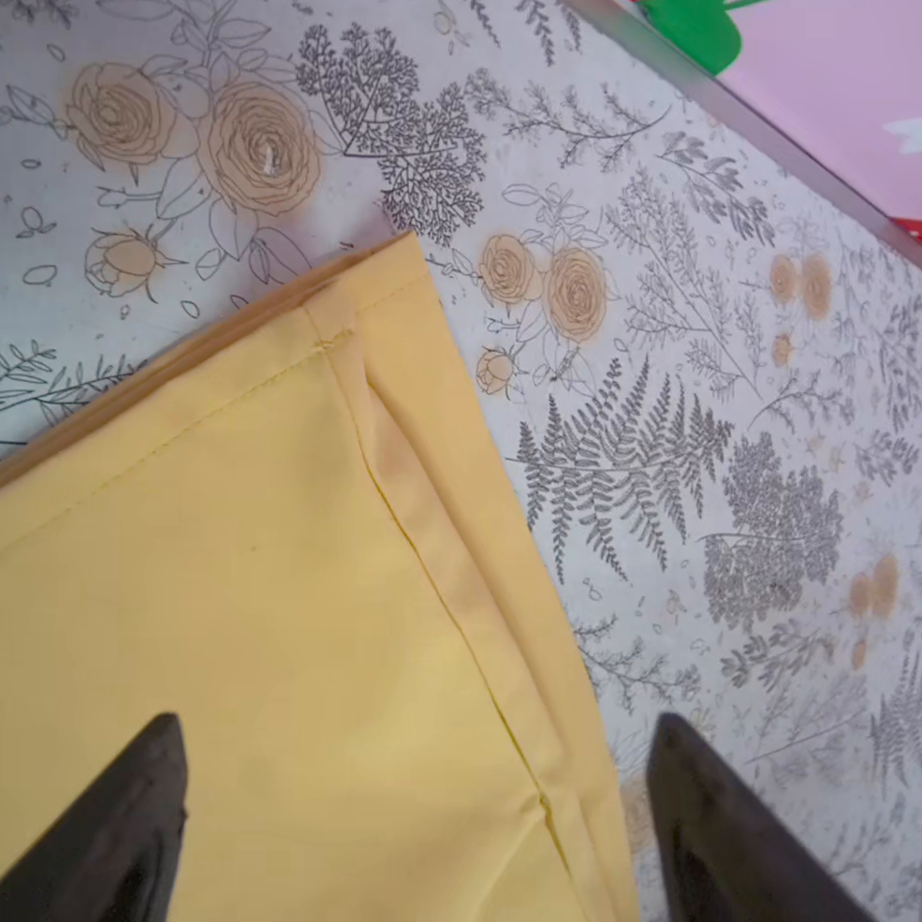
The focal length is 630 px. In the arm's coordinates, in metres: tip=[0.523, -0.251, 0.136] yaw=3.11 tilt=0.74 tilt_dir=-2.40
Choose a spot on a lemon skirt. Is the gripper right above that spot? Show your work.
Lemon skirt: pixel (250, 553)
Where the gripper would land: (206, 576)
Gap right in the picture ≈ 0.014 m
Gap up in the picture ≈ 0.005 m
Picture right, in the arm's axes = (cos(yaw), sin(yaw)) = (cos(3.11), sin(3.11)) = (-1.000, 0.032)
Picture up, in the arm's axes = (-sin(yaw), cos(yaw)) = (-0.032, -1.000)
Move = gap right · picture right + gap up · picture up = 0.014 · (-1.000, 0.032) + 0.005 · (-0.032, -1.000) = (-0.014, -0.005) m
Goal = tip + move = (0.523, -0.251) + (-0.014, -0.005) = (0.509, -0.256) m
Length of the move = √((-0.014)² + (-0.005)²) = 0.015 m
Lined up (within 0.02 m)? 0.015 < 0.02, so yes
